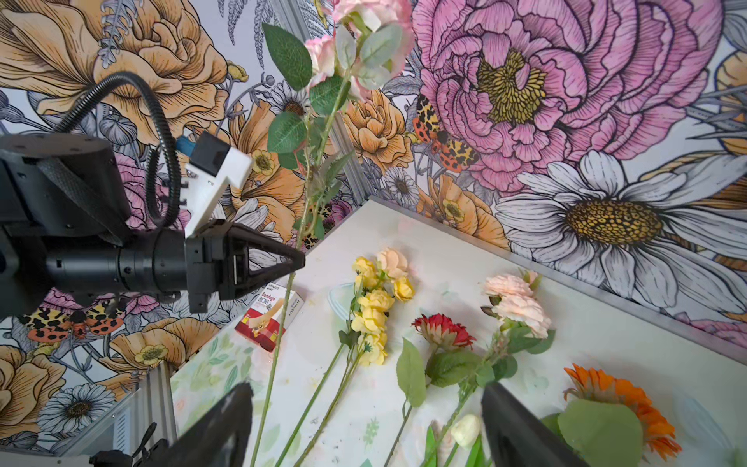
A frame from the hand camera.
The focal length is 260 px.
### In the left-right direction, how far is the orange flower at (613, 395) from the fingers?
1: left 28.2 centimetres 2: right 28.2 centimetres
2: right 28.2 centimetres

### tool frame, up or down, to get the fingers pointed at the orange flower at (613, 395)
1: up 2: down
2: down

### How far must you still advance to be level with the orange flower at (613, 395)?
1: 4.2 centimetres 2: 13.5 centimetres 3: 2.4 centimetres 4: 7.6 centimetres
2: 13.5 centimetres

